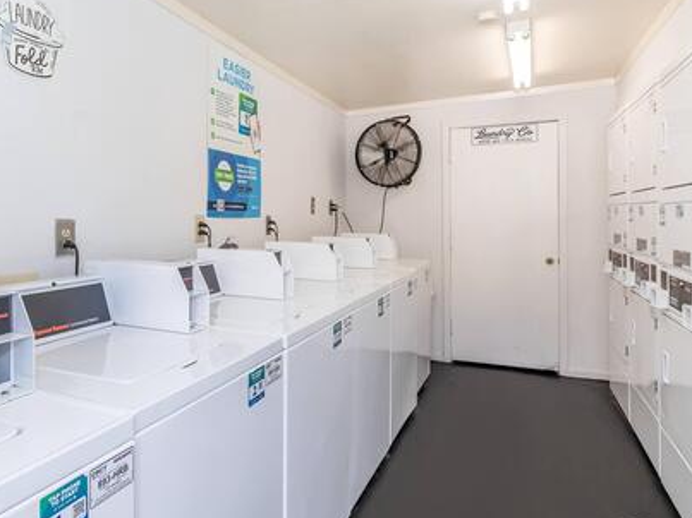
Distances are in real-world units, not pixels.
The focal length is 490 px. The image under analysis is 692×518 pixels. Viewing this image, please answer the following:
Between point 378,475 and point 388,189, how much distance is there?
9.26 feet

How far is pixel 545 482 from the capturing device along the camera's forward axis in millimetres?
2790

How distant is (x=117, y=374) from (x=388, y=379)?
1.88 m

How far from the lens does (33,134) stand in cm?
155

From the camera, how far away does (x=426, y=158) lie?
4743mm

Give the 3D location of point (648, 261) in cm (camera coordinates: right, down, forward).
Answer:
(149, 0, 272)

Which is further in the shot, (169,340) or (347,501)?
(347,501)

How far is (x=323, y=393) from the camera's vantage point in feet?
6.06

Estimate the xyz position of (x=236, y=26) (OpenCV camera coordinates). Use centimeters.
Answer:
(-63, -133, 265)

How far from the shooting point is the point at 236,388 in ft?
4.10

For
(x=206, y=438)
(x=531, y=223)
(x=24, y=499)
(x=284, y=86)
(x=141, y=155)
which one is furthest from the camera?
(x=531, y=223)

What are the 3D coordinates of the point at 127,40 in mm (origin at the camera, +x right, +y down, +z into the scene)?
(-952, -956, 1960)

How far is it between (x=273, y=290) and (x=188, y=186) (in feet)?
2.55

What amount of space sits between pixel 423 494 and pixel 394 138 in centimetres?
313

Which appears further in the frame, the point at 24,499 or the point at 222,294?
the point at 222,294

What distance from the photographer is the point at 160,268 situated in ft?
4.99

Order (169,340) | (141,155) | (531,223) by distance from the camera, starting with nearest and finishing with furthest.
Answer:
1. (169,340)
2. (141,155)
3. (531,223)

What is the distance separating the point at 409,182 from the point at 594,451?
2.57m

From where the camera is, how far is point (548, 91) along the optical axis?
439cm

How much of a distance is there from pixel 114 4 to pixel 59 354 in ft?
4.89

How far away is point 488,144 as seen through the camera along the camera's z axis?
15.1ft

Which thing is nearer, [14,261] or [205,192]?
[14,261]

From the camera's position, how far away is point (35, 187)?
1571 mm
